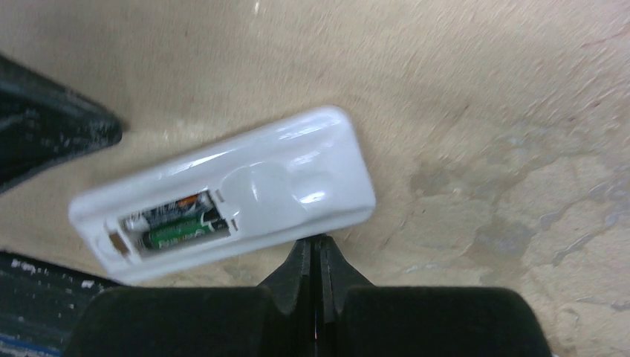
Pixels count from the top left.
the remote control grasp width: 4.8 centimetres
est. length of the remote control: 12.9 centimetres
depth to the remote control: 13.1 centimetres
